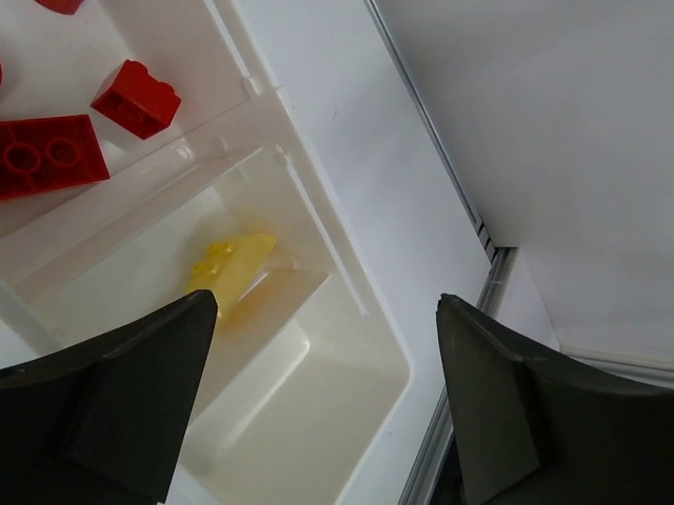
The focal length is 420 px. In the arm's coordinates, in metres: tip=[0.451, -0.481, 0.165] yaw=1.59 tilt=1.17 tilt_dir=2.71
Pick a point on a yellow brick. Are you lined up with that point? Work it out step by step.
Yellow brick: at (233, 262)
Where the gripper would land if it went straight down: (163, 298)
Offset right in the picture ≈ 0.025 m
Offset up in the picture ≈ 0.022 m
Picture right, in the arm's axes = (cos(yaw), sin(yaw)) = (cos(1.59), sin(1.59)) = (-0.019, 1.000)
Picture up, in the arm's axes = (-sin(yaw), cos(yaw)) = (-1.000, -0.019)
Move = offset right * picture right + offset up * picture up = 0.025 * (-0.019, 1.000) + 0.022 * (-1.000, -0.019) = (-0.022, 0.025) m
New position = tip + move = (0.451, -0.481) + (-0.022, 0.025) = (0.429, -0.456) m
Length of the move = sqrt((-0.022)^2 + 0.025^2) = 0.033 m
Lined up (within 0.02 m)? 0.033 >= 0.02, so no
